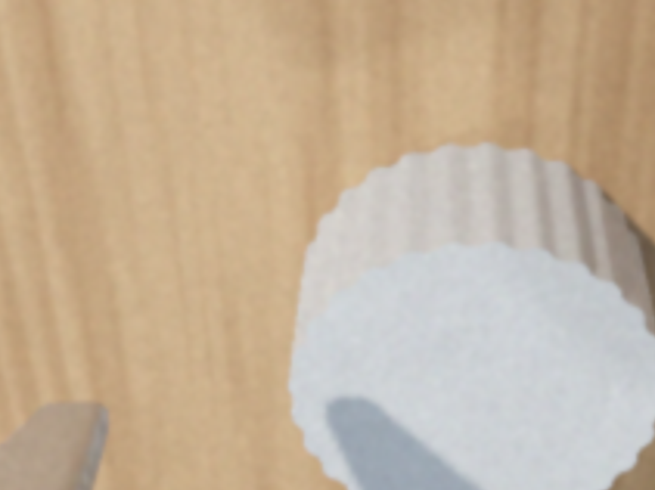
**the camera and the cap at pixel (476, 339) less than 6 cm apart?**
nope

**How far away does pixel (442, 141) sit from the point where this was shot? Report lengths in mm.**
162 mm

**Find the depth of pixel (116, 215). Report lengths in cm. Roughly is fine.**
17 cm

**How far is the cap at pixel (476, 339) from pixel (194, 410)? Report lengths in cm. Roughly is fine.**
5 cm

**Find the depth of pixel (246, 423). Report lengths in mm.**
188 mm

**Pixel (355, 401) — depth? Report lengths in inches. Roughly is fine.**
6 in

